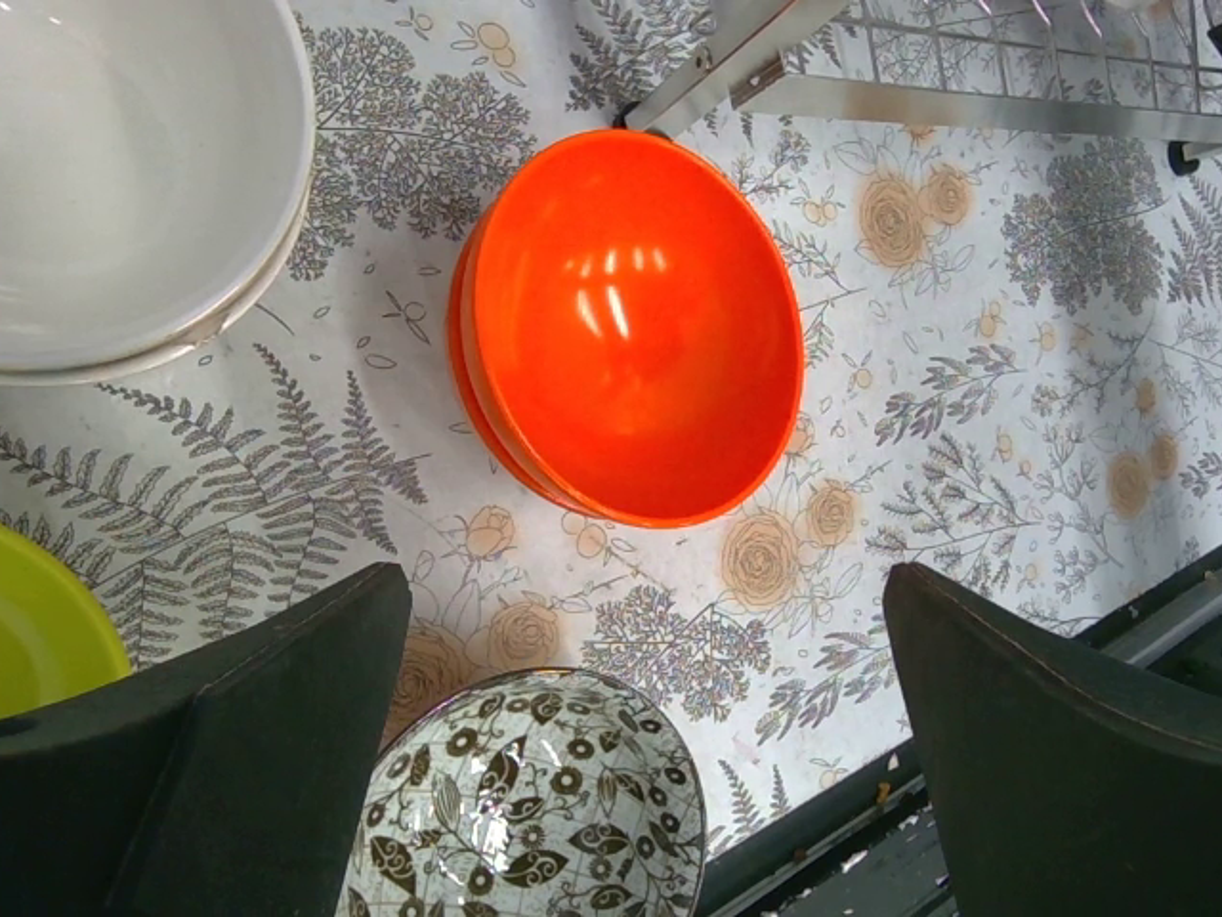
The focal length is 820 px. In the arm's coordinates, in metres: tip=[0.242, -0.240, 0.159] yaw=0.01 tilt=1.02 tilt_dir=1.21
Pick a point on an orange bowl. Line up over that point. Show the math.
Orange bowl: at (632, 342)
Spot straight below the gripper: (436, 540)
Error right in the image ≈ 0.047 m
Error up in the image ≈ 0.063 m
Image right, in the arm's axes = (cos(yaw), sin(yaw)) = (cos(0.01), sin(0.01)) = (1.000, 0.010)
Image up, in the arm's axes = (-sin(yaw), cos(yaw)) = (-0.010, 1.000)
Move = error right × image right + error up × image up = 0.047 × (1.000, 0.010) + 0.063 × (-0.010, 1.000) = (0.046, 0.063) m
Goal = tip + move = (0.242, -0.240) + (0.046, 0.063) = (0.288, -0.177) m
Distance to move = √(0.046² + 0.063²) = 0.078 m
Already lined up (within 0.02 m)? 0.078 ≥ 0.02, so no
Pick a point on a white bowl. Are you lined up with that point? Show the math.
White bowl: at (83, 142)
Spot straight below the gripper: (436, 540)
Error right in the image ≈ -0.099 m
Error up in the image ≈ 0.103 m
Image right, in the arm's axes = (cos(yaw), sin(yaw)) = (cos(0.01), sin(0.01)) = (1.000, 0.010)
Image up, in the arm's axes = (-sin(yaw), cos(yaw)) = (-0.010, 1.000)
Move = error right × image right + error up × image up = -0.099 × (1.000, 0.010) + 0.103 × (-0.010, 1.000) = (-0.100, 0.102) m
Goal = tip + move = (0.242, -0.240) + (-0.100, 0.102) = (0.142, -0.138) m
Distance to move = √((-0.100)² + 0.102²) = 0.143 m
Lined up (within 0.02 m)? 0.143 ≥ 0.02, so no
